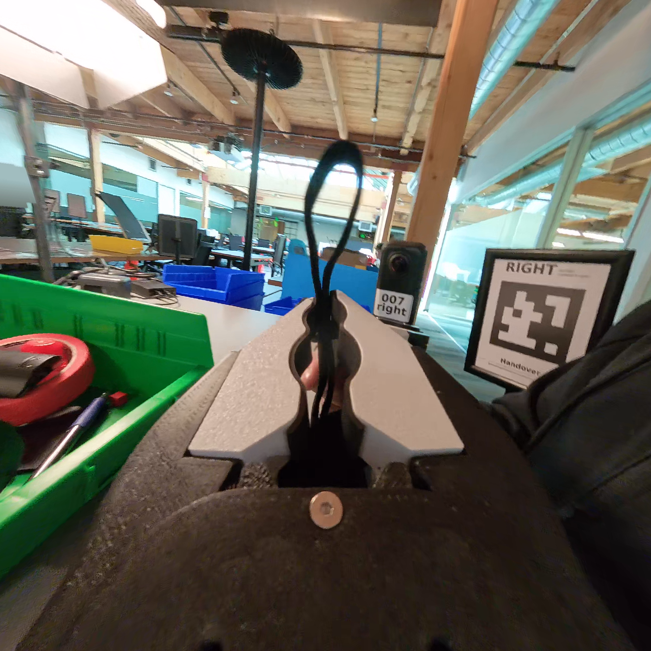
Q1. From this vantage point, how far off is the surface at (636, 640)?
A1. 13.6 cm.

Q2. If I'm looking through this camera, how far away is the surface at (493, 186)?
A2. It's roughly 434.0 cm from the lens.

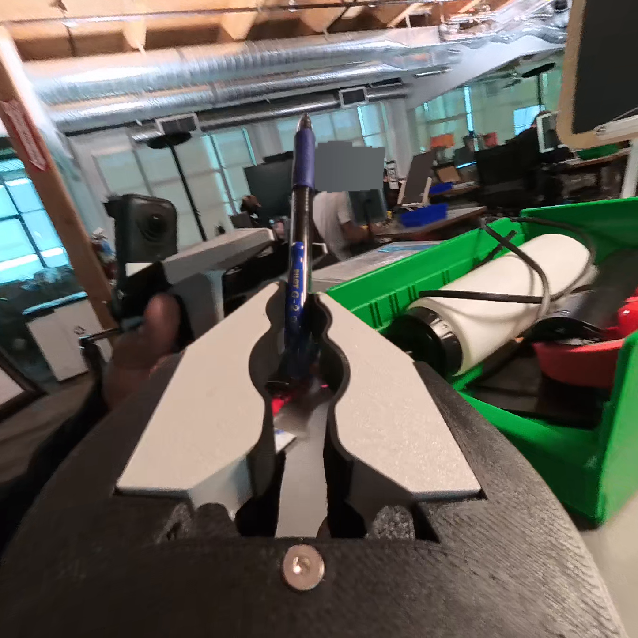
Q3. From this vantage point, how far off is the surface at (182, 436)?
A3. 7.2 cm.

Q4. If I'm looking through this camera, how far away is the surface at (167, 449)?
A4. It's roughly 6.9 cm from the lens.

